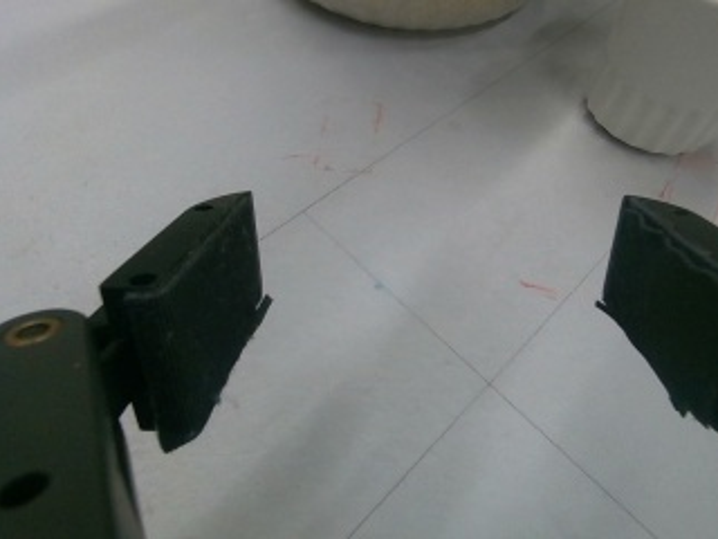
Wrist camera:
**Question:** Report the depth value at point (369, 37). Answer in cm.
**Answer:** Its depth is about 24.6 cm.

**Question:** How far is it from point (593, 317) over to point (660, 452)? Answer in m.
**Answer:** approx 0.047 m

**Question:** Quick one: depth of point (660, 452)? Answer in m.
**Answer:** About 0.140 m from the camera.

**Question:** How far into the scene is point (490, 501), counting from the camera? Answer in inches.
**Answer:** Roughly 5.3 in.

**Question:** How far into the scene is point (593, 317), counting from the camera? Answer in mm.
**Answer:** Estimated at 164 mm.

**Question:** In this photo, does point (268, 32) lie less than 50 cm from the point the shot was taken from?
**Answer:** Yes.

